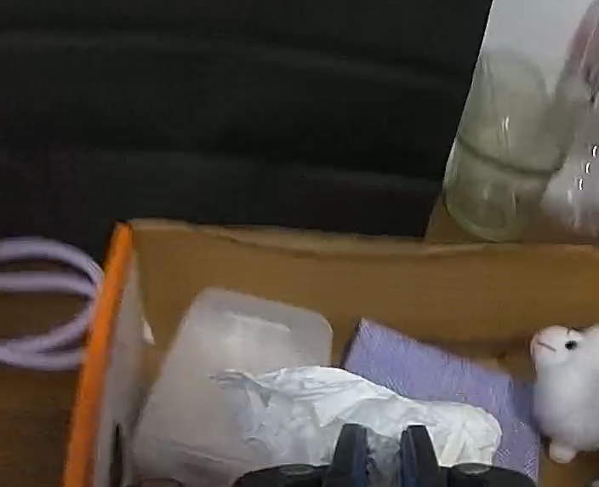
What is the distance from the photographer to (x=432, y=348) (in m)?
0.30

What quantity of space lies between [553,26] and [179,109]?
0.26 metres

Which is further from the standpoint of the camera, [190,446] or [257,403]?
[190,446]

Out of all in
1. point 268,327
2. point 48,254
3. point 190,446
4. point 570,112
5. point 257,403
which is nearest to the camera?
point 257,403

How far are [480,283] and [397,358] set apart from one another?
52mm

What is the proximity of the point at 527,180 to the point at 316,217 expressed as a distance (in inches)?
5.74

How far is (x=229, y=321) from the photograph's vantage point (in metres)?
0.26

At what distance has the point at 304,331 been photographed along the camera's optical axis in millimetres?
263

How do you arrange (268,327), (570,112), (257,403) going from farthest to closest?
(570,112)
(268,327)
(257,403)

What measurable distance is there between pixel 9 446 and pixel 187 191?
0.515 feet

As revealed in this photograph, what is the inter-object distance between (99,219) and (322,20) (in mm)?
157

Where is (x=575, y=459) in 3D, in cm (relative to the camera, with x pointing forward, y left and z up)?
(26.4, -12.7, -10.0)

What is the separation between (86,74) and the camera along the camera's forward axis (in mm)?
293

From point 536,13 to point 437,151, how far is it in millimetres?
153

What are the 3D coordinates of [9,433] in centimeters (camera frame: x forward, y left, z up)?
(25.1, 13.0, -8.0)

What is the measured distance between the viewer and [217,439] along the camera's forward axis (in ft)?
0.75

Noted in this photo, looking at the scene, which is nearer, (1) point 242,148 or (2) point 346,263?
(2) point 346,263

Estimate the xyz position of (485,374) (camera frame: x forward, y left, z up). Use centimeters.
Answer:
(29.3, -8.9, -6.3)

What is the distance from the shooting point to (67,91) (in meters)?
0.30

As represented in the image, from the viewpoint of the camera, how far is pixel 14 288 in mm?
314

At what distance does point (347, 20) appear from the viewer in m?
0.28

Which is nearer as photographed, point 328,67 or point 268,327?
point 268,327

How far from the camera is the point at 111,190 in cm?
32.8
